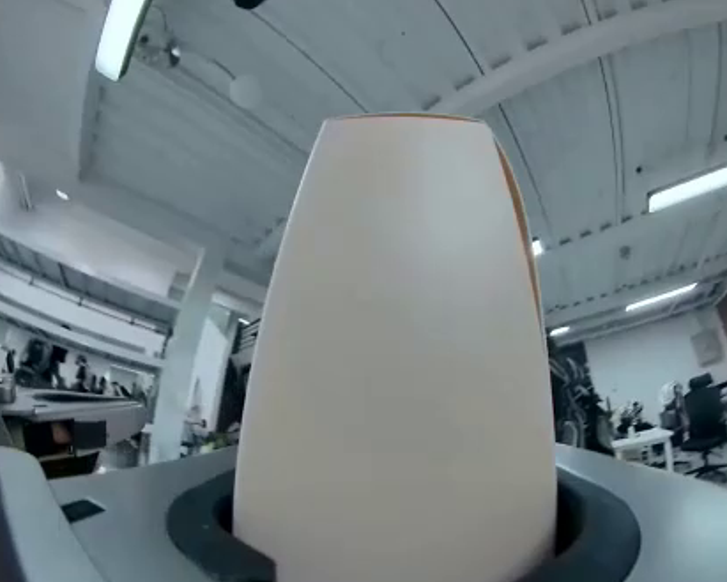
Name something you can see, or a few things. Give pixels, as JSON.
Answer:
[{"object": "box", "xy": [400, 391]}]

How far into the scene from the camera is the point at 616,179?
1601 mm

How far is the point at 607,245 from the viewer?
7.436ft

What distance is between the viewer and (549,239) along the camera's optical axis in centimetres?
238.6

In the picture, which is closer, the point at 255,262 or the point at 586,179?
the point at 586,179

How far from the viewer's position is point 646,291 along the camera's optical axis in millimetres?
2744

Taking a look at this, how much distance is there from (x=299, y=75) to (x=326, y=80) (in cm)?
16.3

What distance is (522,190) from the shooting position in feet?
6.343

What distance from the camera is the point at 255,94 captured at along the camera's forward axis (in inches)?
47.84

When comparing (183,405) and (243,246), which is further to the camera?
(243,246)

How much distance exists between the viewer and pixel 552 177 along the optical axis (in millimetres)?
1766

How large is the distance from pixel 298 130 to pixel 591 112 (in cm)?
201.9

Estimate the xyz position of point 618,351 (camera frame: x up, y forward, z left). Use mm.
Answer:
(-1064, 3534, -4667)

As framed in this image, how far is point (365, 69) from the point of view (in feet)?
4.369

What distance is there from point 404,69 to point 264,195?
58.64 inches

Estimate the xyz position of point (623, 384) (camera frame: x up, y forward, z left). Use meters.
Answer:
(-1.660, 3.298, -4.654)

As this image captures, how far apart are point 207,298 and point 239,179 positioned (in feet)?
3.519

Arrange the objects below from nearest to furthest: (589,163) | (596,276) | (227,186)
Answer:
(589,163), (227,186), (596,276)
